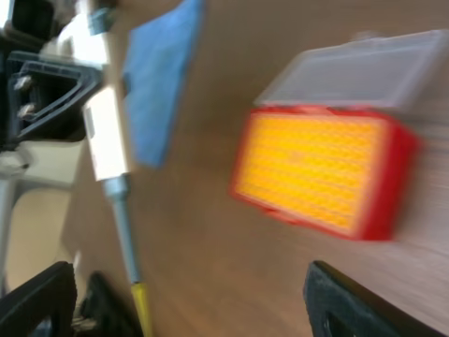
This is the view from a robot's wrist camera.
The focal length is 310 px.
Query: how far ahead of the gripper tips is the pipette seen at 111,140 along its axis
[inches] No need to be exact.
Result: Roughly 5 inches.
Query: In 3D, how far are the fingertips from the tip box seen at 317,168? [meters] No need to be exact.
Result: About 0.17 meters.
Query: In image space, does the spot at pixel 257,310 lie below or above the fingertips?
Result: In the image, the spot at pixel 257,310 is below the fingertips.
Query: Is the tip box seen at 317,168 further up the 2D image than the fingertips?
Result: Yes.
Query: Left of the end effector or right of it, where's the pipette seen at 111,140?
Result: Should be left.
